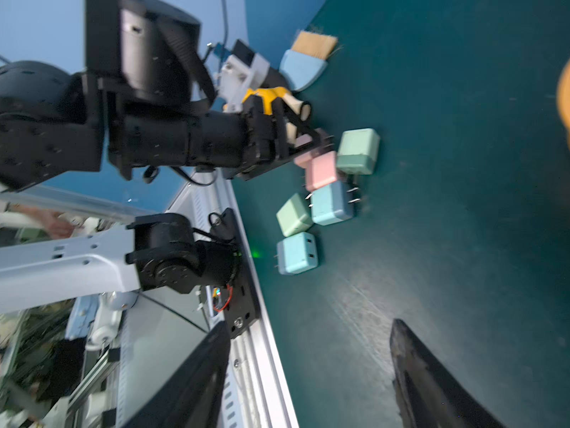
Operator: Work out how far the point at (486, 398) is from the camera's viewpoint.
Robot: 0.172m
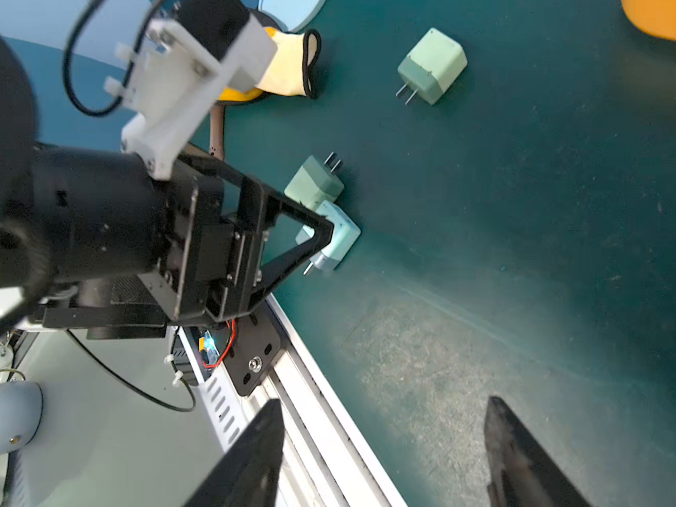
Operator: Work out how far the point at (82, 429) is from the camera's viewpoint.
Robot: 0.507m
